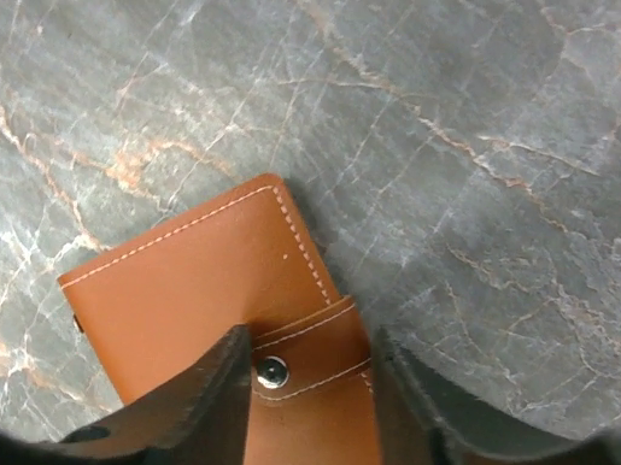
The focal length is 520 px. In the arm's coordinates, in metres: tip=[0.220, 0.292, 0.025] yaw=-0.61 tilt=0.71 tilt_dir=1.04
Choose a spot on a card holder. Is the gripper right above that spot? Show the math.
Card holder: pixel (222, 269)
Where the gripper would land: (311, 334)
Error right in the picture ~ -0.025 m
Error up in the picture ~ 0.019 m
Picture right, in the arm's axes = (cos(yaw), sin(yaw)) = (cos(-0.61), sin(-0.61)) = (0.820, -0.573)
Picture up, in the arm's axes = (-sin(yaw), cos(yaw)) = (0.573, 0.820)
Move = error right * picture right + error up * picture up = -0.025 * (0.820, -0.573) + 0.019 * (0.573, 0.820) = (-0.010, 0.030) m
New position = tip + move = (0.220, 0.292) + (-0.010, 0.030) = (0.210, 0.322) m
Distance to move = sqrt((-0.010)**2 + 0.030**2) = 0.032 m
Lined up (within 0.02 m)? 0.032 >= 0.02, so no
